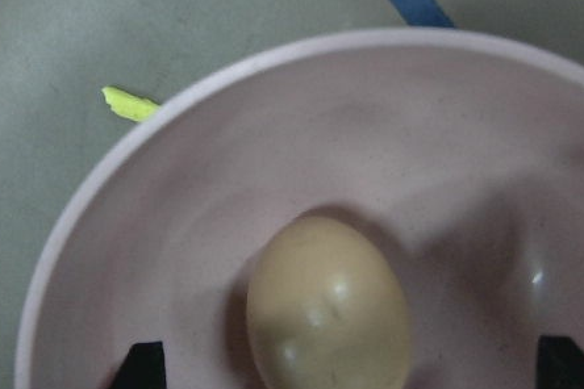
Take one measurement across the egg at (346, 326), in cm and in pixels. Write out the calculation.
Actual size ≈ 4.3 cm
Edge pixels: (246, 326), (409, 326)
Size in the image = 409 - 246 = 163 px
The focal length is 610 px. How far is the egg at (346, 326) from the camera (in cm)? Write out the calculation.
Depth = focal length · actual size / size in the image = 610 · 4.3 / 163 = 16.1 cm
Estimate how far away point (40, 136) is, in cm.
18.4
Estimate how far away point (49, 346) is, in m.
0.123
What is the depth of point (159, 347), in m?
0.145
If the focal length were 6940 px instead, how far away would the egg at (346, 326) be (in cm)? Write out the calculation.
Depth = focal length · actual size / size in the image = 6940 · 4.3 / 163 = 183.1 cm
